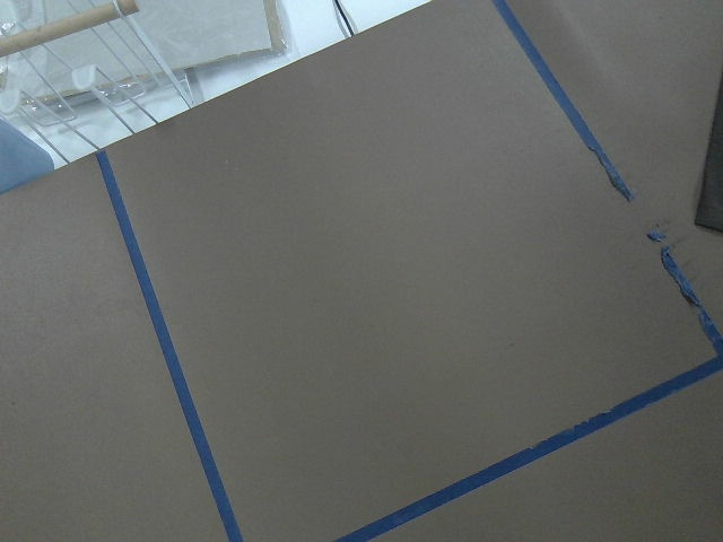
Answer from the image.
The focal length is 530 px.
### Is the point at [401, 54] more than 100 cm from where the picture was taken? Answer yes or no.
No

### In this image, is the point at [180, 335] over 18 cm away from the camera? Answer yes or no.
Yes

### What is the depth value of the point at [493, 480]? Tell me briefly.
The depth is 39.8 cm.

